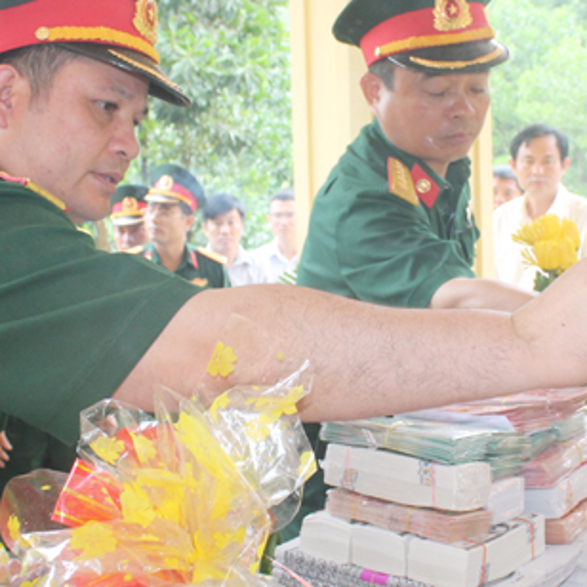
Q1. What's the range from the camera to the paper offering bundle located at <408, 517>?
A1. It's about 114.6 cm away.

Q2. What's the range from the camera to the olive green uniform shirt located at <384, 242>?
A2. It's about 167.2 cm away.

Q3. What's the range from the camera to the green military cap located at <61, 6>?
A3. It's about 118.4 cm away.

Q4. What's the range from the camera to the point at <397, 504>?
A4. It's about 116.7 cm away.

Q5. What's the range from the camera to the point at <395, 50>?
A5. It's about 187.5 cm away.

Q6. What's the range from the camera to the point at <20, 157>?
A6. It's about 118.5 cm away.

